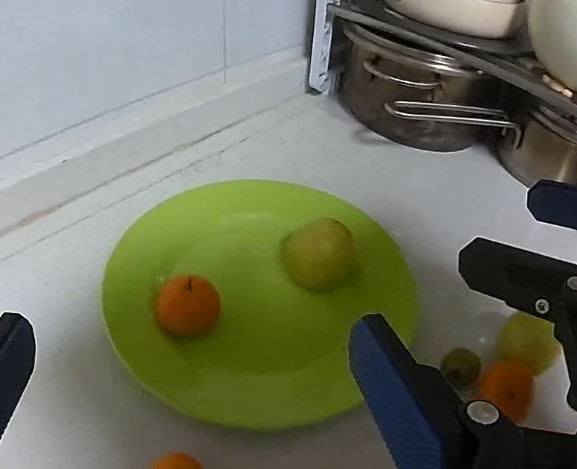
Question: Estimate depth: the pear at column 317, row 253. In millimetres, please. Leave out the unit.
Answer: 307

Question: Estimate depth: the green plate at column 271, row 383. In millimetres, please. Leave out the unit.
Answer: 269

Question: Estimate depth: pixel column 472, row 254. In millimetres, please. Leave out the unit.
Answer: 149

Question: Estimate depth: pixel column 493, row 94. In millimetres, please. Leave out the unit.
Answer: 463

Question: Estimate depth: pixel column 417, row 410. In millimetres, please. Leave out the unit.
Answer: 81

